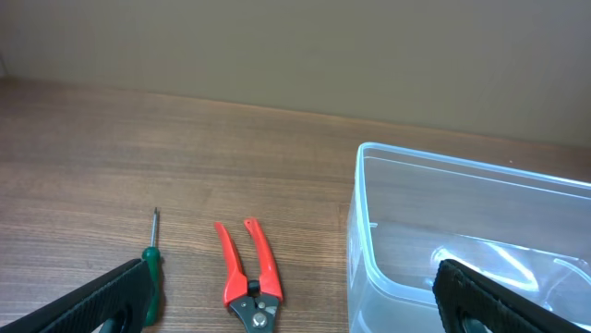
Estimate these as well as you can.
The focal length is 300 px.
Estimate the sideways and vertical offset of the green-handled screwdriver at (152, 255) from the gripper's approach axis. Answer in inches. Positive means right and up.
(-5.2, -4.9)

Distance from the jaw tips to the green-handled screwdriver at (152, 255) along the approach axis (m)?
0.141

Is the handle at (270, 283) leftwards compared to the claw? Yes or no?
yes

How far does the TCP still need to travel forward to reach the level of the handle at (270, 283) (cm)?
12.2

